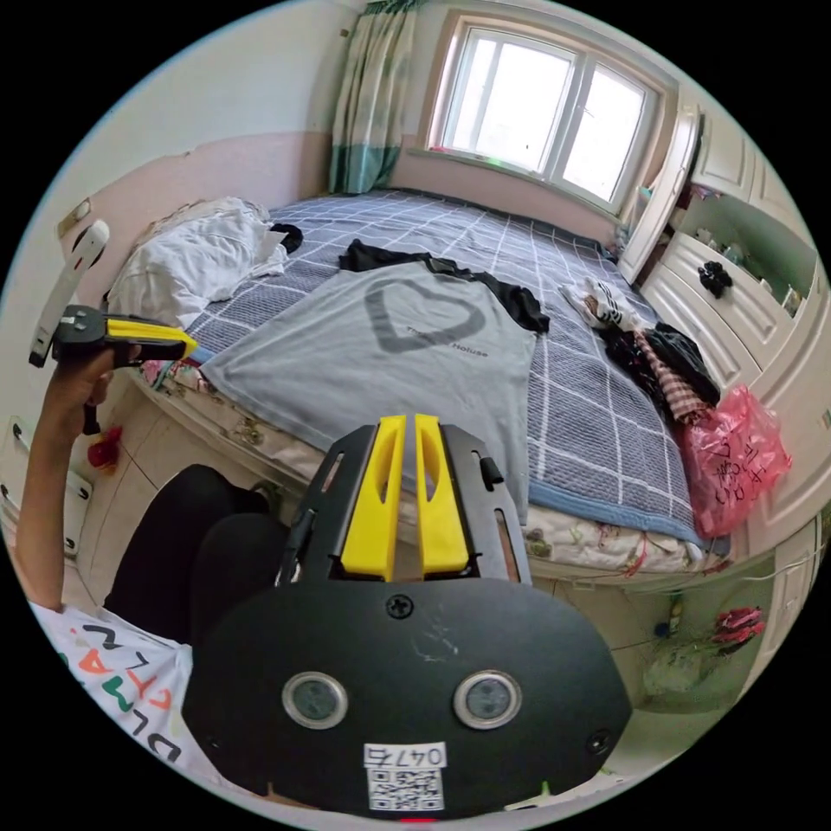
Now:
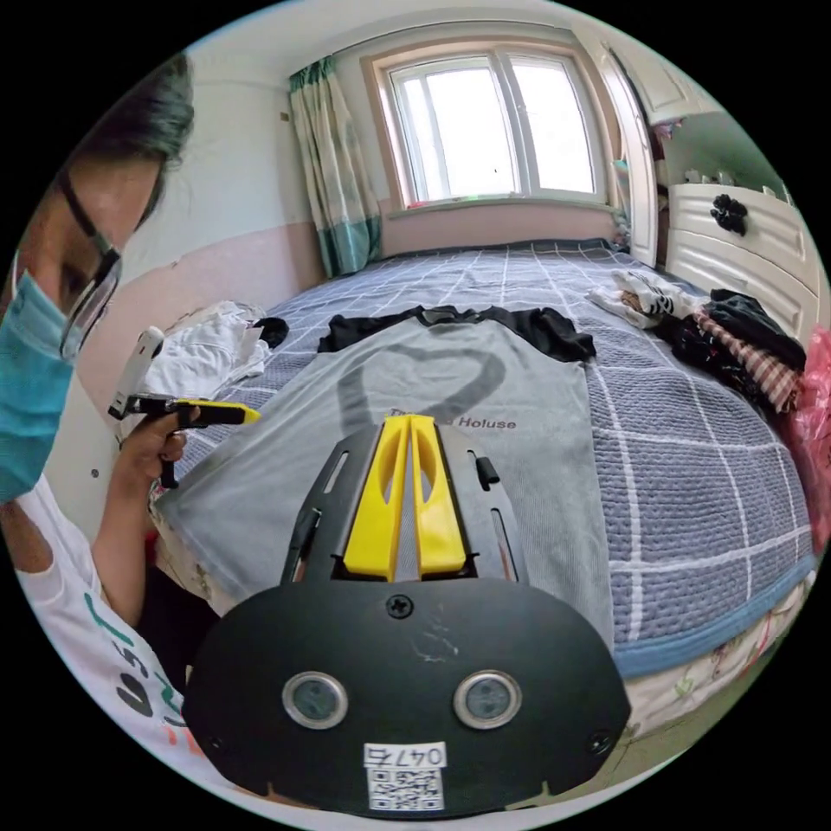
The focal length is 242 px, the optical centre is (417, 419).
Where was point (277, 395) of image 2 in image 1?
[308, 296]
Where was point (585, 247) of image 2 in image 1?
[579, 243]
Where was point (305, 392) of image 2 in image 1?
[337, 299]
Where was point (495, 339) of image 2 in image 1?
[482, 298]
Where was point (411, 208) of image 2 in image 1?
[433, 150]
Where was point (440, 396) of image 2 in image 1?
[440, 327]
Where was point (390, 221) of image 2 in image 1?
[408, 156]
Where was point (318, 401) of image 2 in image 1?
[349, 308]
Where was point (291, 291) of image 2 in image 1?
[290, 196]
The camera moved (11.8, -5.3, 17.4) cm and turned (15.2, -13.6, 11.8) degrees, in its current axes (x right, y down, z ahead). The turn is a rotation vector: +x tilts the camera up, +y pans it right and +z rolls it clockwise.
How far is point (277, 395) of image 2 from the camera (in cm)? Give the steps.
Match in image 1: (308, 296)
Lens distortion: too large to triangulate
Depth by eye ≈ 45.2 cm
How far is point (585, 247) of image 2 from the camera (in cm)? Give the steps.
Match in image 1: (579, 243)
Lens distortion: too large to triangulate
Depth by eye ≈ 129.4 cm
